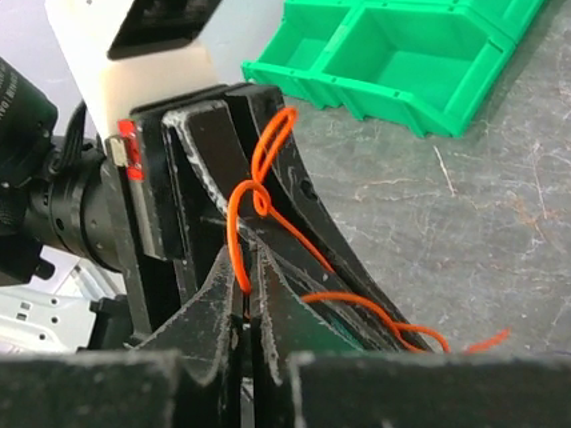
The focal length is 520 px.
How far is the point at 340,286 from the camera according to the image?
0.177m

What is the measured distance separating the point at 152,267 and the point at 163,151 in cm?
4.4

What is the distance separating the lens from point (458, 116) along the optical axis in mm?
534

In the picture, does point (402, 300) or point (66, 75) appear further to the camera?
point (66, 75)

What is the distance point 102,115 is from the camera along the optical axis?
16.3cm

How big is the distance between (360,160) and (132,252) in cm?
47.4

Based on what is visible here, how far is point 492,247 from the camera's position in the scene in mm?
494

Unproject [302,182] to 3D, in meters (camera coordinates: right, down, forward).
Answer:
(0.006, -0.012, 0.192)

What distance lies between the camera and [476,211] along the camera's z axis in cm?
51.8

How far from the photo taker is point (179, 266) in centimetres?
17.7

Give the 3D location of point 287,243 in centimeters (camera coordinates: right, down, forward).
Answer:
(0.0, 1.0, 17.2)

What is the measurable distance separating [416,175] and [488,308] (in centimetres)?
16.6

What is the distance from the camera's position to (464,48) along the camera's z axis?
586 mm

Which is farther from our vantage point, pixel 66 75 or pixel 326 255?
pixel 66 75

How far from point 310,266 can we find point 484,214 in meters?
0.386

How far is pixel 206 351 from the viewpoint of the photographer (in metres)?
0.079

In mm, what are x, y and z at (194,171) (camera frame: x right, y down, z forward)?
(-30, -14, 168)

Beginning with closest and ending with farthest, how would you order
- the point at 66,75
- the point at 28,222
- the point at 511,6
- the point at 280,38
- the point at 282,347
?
the point at 282,347 < the point at 28,222 < the point at 511,6 < the point at 66,75 < the point at 280,38

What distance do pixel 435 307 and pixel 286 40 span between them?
465 millimetres

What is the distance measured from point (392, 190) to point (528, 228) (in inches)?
5.77

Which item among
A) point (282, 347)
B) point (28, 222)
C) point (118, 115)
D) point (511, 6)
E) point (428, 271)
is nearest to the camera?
point (282, 347)

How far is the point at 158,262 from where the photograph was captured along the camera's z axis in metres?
0.184

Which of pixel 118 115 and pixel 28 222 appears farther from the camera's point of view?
pixel 28 222
